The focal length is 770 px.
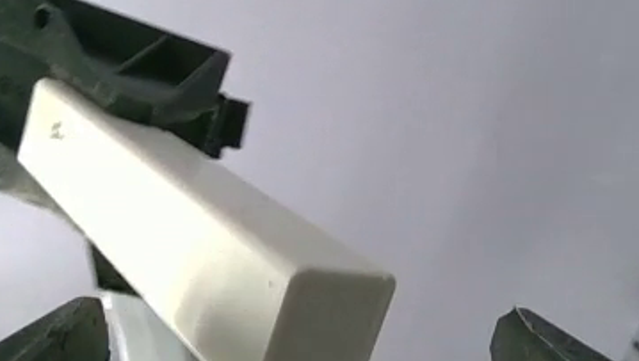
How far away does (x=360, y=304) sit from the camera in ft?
0.430

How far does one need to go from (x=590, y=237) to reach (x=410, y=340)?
8.75 inches

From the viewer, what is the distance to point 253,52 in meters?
0.778

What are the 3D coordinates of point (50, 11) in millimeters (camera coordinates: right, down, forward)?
(-93, -58, 269)

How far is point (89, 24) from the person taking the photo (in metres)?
0.289

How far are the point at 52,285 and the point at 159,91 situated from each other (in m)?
0.703

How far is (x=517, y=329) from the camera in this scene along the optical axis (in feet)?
0.425

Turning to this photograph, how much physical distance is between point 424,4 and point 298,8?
122 mm

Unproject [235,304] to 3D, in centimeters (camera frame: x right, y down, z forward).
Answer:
(-1.4, 2.2, 13.2)

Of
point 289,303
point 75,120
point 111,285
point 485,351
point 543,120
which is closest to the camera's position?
point 289,303

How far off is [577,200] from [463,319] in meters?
0.176

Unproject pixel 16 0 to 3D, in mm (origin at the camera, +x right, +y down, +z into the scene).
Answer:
(-108, -64, 277)

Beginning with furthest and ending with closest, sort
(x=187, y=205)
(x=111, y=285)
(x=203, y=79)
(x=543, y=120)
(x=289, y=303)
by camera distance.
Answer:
(x=543, y=120)
(x=111, y=285)
(x=203, y=79)
(x=187, y=205)
(x=289, y=303)

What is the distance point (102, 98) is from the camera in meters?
0.222

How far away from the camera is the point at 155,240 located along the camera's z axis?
0.527 feet

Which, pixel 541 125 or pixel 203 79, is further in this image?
pixel 541 125

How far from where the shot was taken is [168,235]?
157 mm

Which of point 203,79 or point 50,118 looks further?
point 203,79

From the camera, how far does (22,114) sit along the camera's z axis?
29.5cm

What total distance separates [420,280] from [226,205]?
69.9 centimetres

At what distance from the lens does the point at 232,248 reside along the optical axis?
135 millimetres

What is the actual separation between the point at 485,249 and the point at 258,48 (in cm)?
31.3

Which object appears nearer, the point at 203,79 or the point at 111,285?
the point at 203,79
